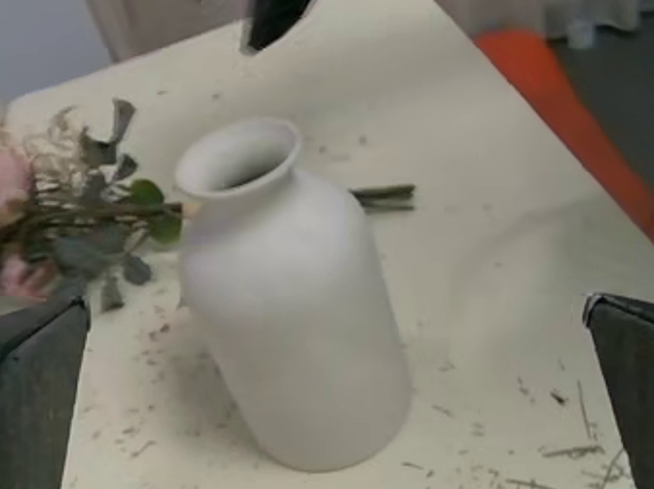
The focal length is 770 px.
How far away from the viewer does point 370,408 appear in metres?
0.30

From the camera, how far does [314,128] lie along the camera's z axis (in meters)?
0.54

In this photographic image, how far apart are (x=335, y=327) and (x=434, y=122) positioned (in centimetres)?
26.9

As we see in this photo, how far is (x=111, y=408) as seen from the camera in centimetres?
37.6

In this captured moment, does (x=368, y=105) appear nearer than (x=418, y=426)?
No

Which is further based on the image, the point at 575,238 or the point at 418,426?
the point at 575,238

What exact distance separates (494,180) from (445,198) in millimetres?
29

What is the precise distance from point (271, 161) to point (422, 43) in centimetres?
36.5

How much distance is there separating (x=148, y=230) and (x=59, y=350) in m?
0.38

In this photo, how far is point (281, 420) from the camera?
29.6cm

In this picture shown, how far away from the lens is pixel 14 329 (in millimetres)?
82

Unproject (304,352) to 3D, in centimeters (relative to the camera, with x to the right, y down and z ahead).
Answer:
(-0.8, 3.9, 27.2)

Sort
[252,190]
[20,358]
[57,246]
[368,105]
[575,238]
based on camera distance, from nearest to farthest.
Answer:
[20,358], [252,190], [575,238], [57,246], [368,105]

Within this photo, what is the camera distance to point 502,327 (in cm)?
35.5

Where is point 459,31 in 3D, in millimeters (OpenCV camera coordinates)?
(101, -164, 603)

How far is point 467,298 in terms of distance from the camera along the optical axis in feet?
1.23

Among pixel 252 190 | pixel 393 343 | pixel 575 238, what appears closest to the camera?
pixel 252 190

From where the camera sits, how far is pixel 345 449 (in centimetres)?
30.7

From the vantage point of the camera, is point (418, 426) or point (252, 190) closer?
point (252, 190)

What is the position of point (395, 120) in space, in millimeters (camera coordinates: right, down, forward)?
(45, -83, 524)

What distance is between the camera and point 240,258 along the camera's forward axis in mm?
256

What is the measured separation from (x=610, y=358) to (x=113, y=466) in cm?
29.6

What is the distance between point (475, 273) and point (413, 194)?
0.269 feet
